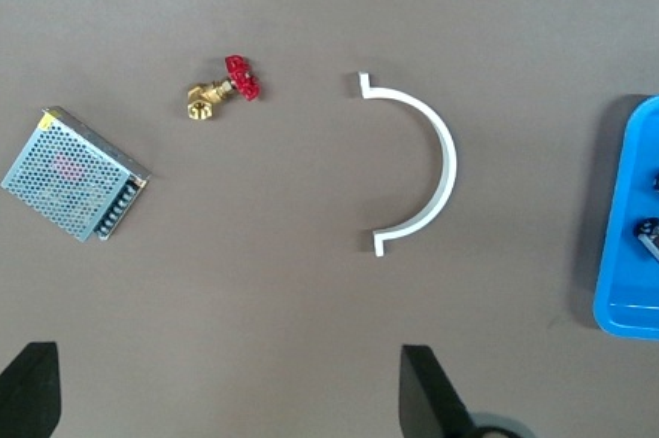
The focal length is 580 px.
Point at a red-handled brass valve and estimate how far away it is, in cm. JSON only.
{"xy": [206, 96], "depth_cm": 59.9}
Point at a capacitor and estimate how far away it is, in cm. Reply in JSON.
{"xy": [656, 237], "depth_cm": 60.1}
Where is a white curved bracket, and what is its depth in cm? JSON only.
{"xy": [371, 93], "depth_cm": 59.3}
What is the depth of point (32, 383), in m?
0.14
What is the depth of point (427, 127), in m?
0.62
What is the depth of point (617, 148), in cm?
61.5
